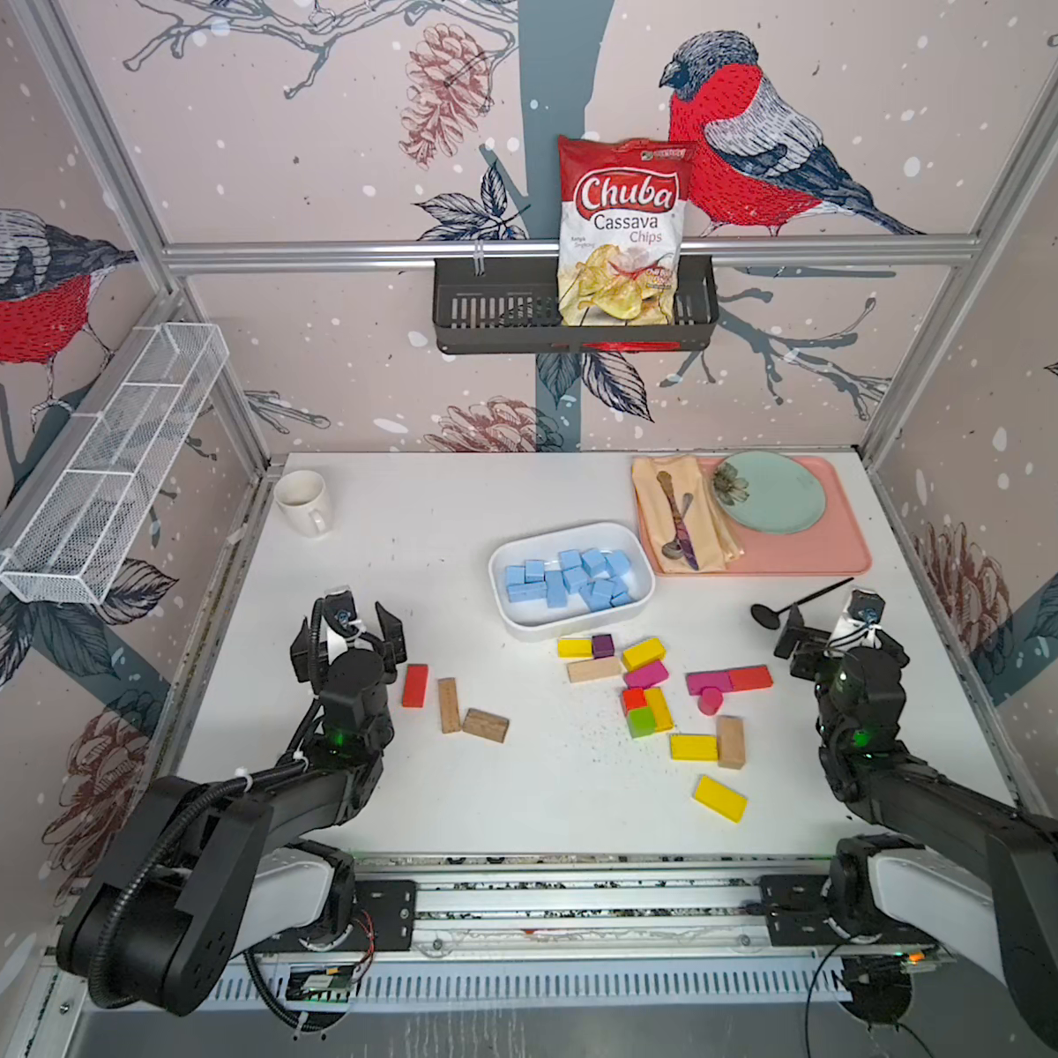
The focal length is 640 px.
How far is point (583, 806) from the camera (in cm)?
82.8
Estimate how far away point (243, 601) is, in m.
1.04
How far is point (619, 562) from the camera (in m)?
1.04
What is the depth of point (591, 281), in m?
0.90
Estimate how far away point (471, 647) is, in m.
0.97
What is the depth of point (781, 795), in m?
0.83
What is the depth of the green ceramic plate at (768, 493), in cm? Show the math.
Physical span ≈ 20.2 cm
Endpoints: (712, 493), (825, 493)
Span in pixels = 825 − 712 = 113 px
Depth = focal length × physical span / span in pixels = 640 × 20.2 / 113 = 114.4 cm
